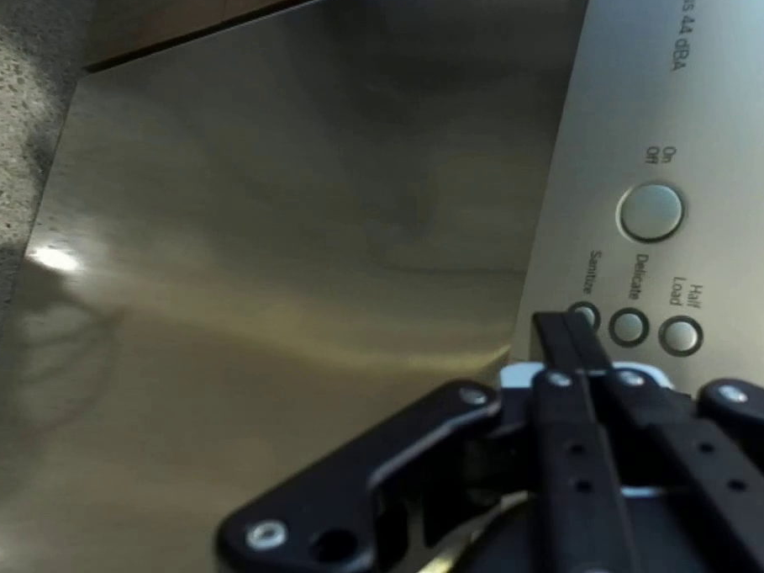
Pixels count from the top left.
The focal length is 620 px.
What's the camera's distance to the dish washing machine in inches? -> 14.8 in
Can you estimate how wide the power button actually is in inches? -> 0.8 in
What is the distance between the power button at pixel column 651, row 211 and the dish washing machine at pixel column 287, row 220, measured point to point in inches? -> 9.2 in
